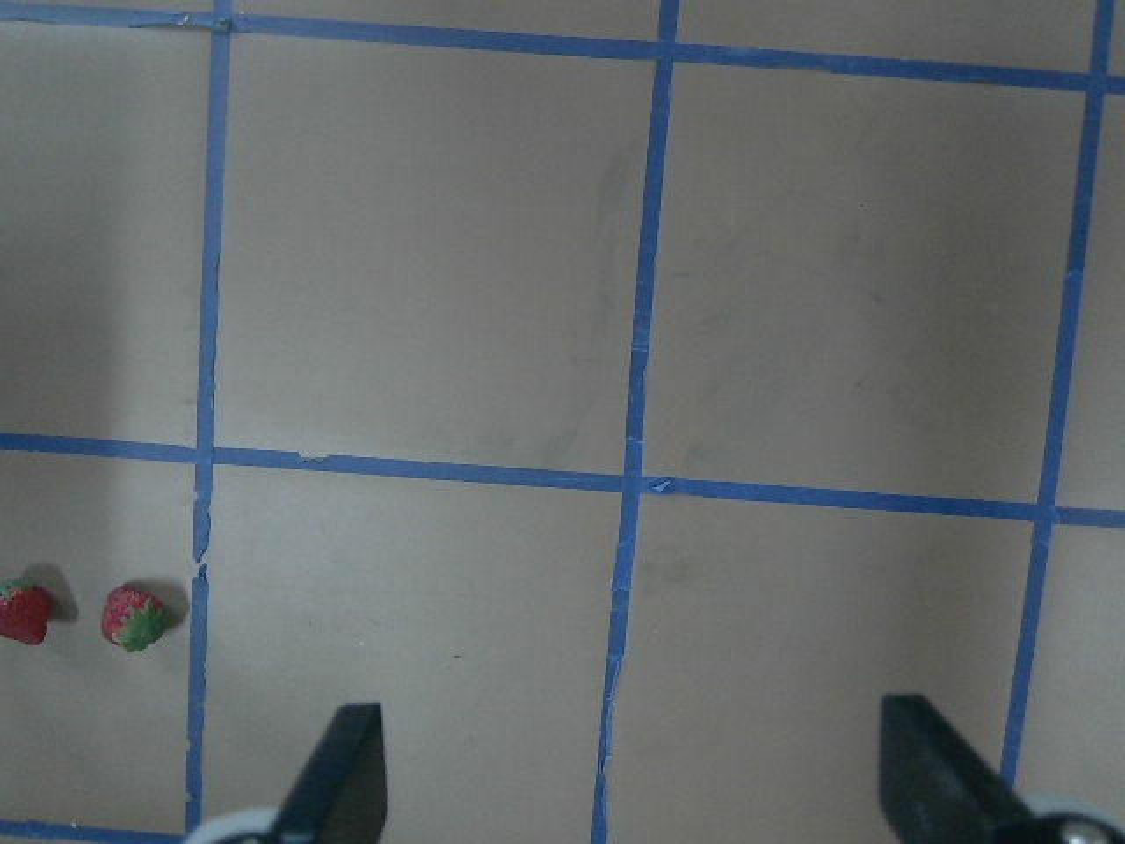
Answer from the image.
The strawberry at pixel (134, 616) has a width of three centimetres.
